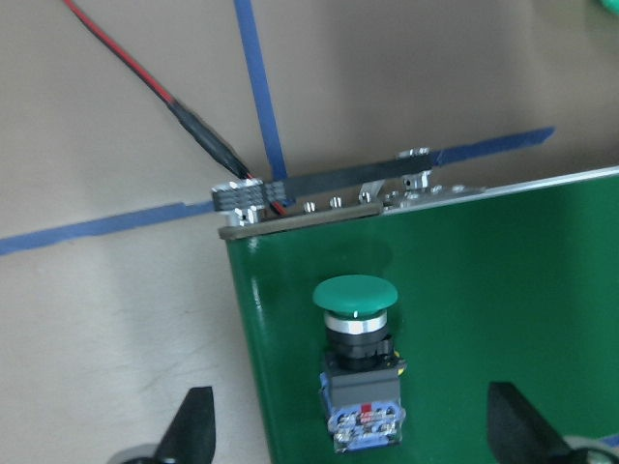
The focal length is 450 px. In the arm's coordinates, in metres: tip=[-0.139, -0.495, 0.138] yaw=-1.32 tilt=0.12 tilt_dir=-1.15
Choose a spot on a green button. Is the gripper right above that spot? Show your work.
Green button: at (355, 297)
Where the gripper would land: (324, 339)
Gap right in the picture ≈ 0.014 m
Gap up in the picture ≈ 0.023 m
Picture right, in the arm's axes = (cos(yaw), sin(yaw)) = (cos(-1.32), sin(-1.32)) = (0.248, -0.969)
Picture up, in the arm's axes = (-sin(yaw), cos(yaw)) = (0.969, 0.248)
Move = gap right · picture right + gap up · picture up = 0.014 · (0.248, -0.969) + 0.023 · (0.969, 0.248) = (0.026, -0.008) m
Goal = tip + move = (-0.139, -0.495) + (0.026, -0.008) = (-0.113, -0.503) m
Length of the move = √(0.026² + (-0.008)²) = 0.027 m
Lined up (within 0.02 m)? 0.027 ≥ 0.02, so no
